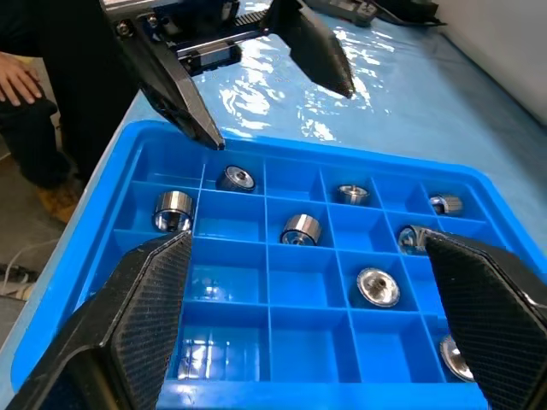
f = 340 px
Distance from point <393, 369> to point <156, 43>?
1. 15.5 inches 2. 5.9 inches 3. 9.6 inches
3. 9.6 inches
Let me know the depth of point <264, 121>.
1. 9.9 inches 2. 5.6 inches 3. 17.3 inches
3. 17.3 inches
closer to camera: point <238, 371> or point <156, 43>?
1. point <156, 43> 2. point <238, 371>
1. point <156, 43>
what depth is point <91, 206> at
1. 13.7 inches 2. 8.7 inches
2. 8.7 inches
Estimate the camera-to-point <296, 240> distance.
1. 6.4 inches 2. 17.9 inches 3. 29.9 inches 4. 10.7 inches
4. 10.7 inches
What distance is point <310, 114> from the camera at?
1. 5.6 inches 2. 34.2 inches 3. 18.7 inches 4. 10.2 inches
3. 18.7 inches
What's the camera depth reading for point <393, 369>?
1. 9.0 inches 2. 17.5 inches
1. 9.0 inches
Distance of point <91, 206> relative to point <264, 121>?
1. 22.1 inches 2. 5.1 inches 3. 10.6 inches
3. 10.6 inches
